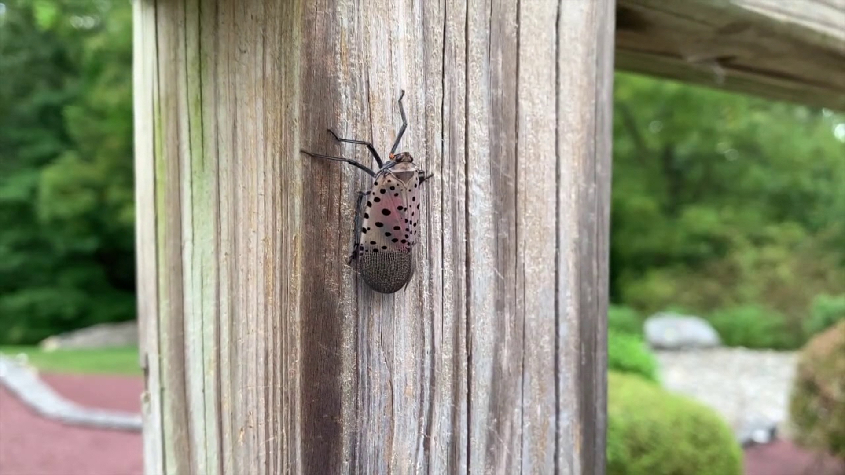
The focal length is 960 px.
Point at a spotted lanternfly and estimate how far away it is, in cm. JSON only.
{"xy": [386, 215], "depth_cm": 17.8}
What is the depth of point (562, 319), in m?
0.183
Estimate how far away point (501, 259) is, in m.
0.179
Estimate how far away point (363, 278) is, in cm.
17.3
